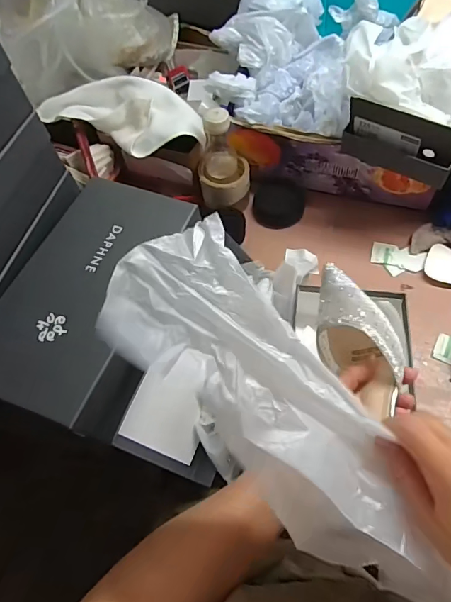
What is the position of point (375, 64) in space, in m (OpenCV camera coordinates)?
(0.191, -0.301, 0.495)

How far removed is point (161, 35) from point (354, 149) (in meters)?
0.464

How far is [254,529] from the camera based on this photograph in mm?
368

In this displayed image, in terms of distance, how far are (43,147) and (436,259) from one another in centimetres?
61.5

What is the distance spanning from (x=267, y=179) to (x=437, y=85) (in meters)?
0.321

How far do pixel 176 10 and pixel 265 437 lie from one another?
2.983 ft

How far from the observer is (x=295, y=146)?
26.34 inches

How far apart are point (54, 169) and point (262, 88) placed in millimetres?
376

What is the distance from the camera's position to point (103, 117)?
2.374 ft

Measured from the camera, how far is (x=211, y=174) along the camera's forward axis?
733 mm

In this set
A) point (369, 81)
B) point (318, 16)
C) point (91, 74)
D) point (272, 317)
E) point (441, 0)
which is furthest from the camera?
point (91, 74)

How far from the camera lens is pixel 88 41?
0.747 meters

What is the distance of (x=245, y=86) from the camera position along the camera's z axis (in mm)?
670

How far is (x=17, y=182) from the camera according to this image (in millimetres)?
511

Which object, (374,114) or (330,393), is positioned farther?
(374,114)

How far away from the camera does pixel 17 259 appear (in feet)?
1.778

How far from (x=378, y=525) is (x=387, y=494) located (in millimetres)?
22

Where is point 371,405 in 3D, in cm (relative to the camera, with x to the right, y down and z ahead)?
(13.7, 9.6, 37.7)

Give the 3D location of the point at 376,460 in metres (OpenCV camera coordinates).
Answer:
(0.110, 0.115, 0.295)

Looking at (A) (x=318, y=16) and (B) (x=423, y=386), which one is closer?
(B) (x=423, y=386)

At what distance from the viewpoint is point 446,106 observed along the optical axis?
20.89 inches

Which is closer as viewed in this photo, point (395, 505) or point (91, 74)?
point (395, 505)

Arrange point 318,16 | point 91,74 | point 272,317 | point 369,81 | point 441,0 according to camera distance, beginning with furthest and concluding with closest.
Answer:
point 91,74 → point 318,16 → point 441,0 → point 369,81 → point 272,317
